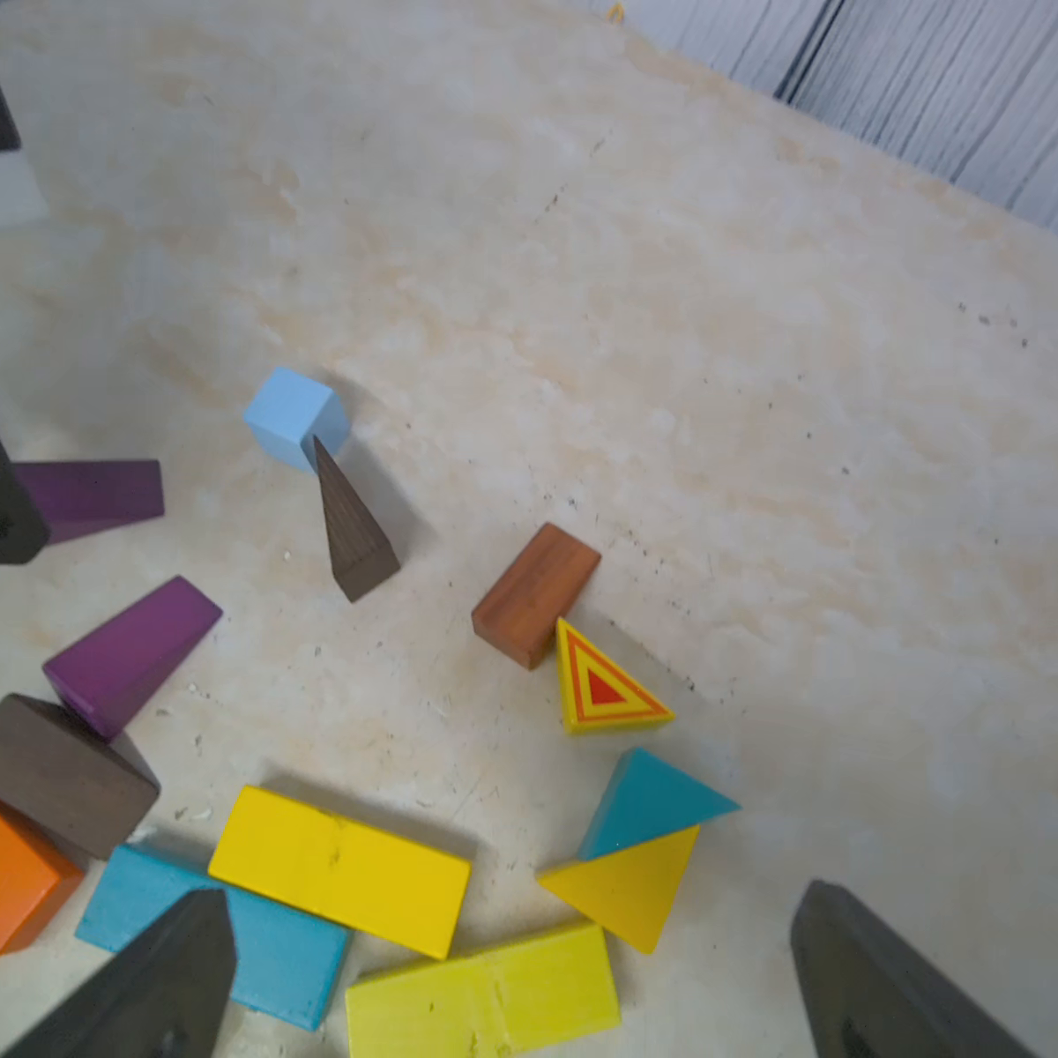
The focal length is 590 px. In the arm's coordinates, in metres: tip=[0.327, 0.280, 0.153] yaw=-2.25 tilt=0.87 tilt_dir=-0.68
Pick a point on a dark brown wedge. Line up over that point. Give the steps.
Dark brown wedge: at (355, 534)
Going straight down, the gripper lands at: (523, 866)
Offset right in the image ~ -0.067 m
Offset up in the image ~ 0.112 m
Image right, in the arm's axes = (cos(yaw), sin(yaw)) = (cos(-2.25), sin(-2.25)) = (-0.628, -0.778)
Image up, in the arm's axes = (-sin(yaw), cos(yaw)) = (0.778, -0.628)
Move = offset right * image right + offset up * image up = -0.067 * (-0.628, -0.778) + 0.112 * (0.778, -0.628) = (0.129, -0.018) m
Goal = tip + move = (0.327, 0.280) + (0.129, -0.018) = (0.456, 0.262) m
Length of the move = sqrt(0.129**2 + (-0.018)**2) = 0.130 m
Lined up before moving (within 0.02 m)? 0.130 >= 0.02, so no
